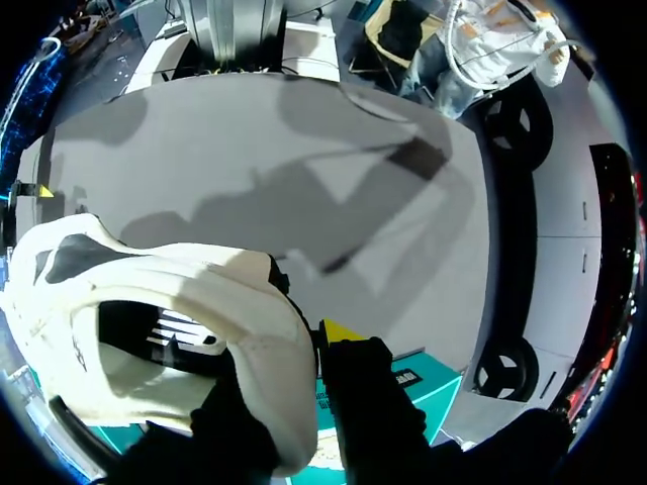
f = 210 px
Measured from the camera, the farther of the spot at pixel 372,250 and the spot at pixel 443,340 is the spot at pixel 443,340.
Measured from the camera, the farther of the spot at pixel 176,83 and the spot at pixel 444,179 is the spot at pixel 444,179.
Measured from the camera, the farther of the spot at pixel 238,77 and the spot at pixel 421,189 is the spot at pixel 421,189.
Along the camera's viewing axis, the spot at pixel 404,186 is 408 mm out.
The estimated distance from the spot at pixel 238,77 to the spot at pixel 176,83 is 141 mm.
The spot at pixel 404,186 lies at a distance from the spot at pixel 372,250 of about 154 mm.
